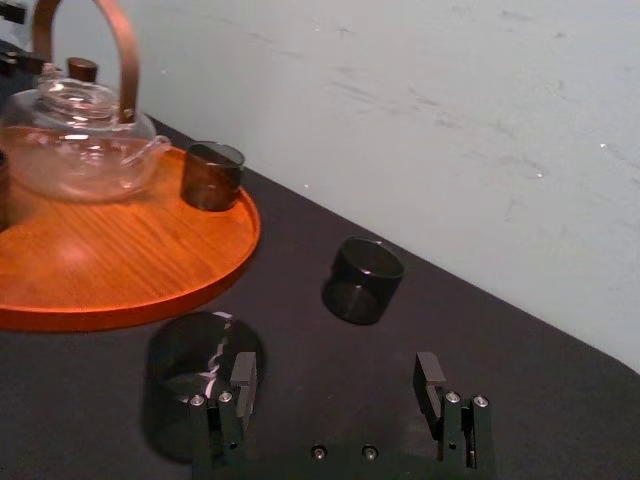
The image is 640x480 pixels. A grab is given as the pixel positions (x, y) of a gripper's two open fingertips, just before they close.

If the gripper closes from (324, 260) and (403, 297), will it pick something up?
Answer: Yes

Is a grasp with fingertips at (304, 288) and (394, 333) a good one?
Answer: No

